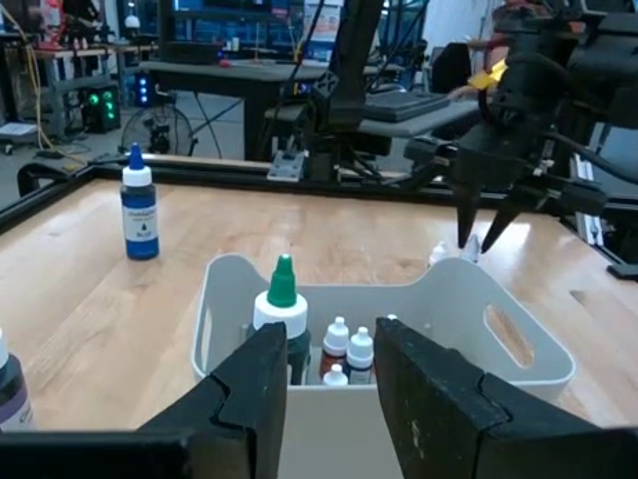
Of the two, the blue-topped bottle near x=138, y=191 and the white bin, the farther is the blue-topped bottle.
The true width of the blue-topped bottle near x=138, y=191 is thirty-one millimetres.
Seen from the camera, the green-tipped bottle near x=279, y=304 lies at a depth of two hundred forty-three millimetres.
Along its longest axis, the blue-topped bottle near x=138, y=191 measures one hundred fourteen millimetres.
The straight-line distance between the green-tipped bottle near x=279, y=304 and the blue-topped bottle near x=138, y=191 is two hundred fifty millimetres.
